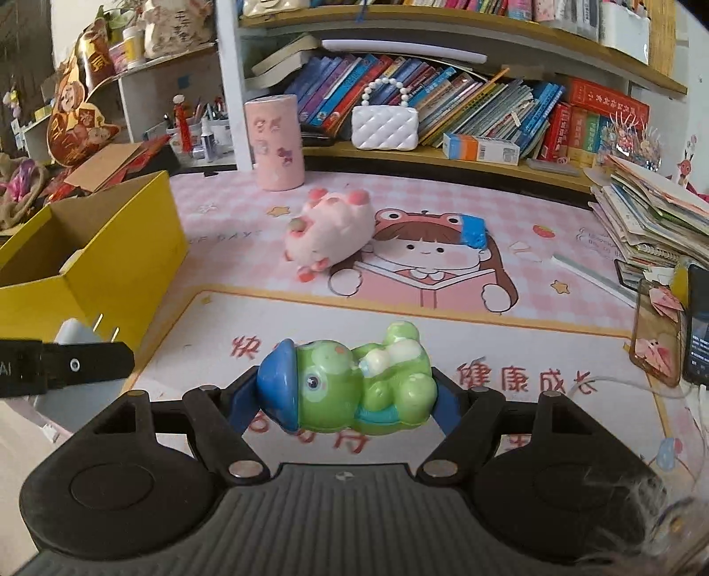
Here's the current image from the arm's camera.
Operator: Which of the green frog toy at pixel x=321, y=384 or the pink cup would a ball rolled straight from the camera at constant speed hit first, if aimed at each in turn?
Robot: the green frog toy
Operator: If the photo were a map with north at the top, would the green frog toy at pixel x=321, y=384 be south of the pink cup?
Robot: yes
